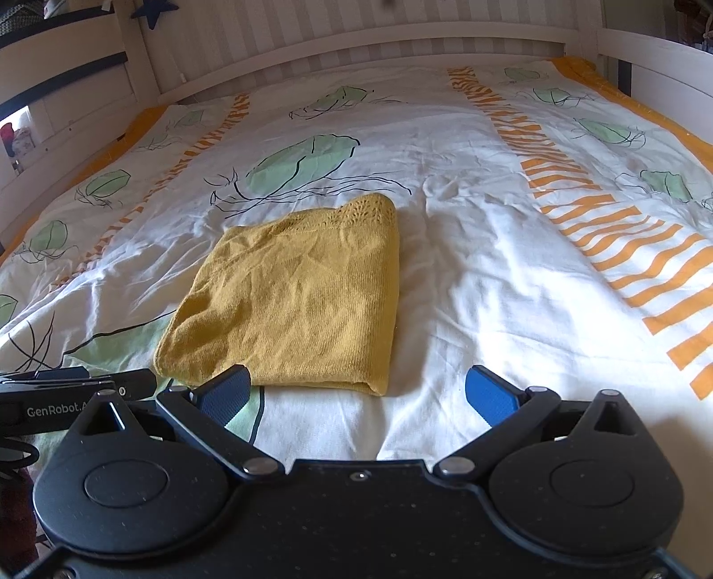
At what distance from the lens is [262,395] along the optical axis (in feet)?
0.71

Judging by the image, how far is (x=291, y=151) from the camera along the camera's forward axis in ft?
2.09

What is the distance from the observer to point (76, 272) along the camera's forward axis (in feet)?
1.55

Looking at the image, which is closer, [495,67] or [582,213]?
[582,213]

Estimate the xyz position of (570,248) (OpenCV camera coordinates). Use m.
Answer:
(0.197, -0.041, 0.266)

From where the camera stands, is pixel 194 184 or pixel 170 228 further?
pixel 194 184

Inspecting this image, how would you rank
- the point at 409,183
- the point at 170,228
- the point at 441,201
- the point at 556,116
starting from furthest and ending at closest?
the point at 556,116 > the point at 170,228 > the point at 409,183 > the point at 441,201

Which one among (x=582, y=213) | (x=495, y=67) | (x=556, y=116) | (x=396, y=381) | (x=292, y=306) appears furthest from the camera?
(x=495, y=67)

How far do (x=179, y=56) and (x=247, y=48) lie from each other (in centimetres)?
34.4

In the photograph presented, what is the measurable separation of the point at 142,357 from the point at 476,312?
0.941 feet

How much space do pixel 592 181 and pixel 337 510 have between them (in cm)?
46.3

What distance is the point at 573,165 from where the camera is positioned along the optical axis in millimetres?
375

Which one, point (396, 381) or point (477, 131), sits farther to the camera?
point (477, 131)

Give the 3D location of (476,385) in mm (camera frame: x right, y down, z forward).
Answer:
(44, 35, 119)

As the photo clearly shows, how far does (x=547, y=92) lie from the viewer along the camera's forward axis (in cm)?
66.7

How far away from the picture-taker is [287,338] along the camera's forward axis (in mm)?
232

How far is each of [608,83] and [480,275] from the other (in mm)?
1024

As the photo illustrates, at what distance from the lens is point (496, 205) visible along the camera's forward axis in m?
0.34

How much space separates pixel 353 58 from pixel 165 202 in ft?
3.04

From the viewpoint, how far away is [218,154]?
0.75m

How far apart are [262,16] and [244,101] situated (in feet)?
1.26

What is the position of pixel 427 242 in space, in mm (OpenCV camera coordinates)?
(65, -49, 316)

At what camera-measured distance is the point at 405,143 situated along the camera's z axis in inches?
20.83
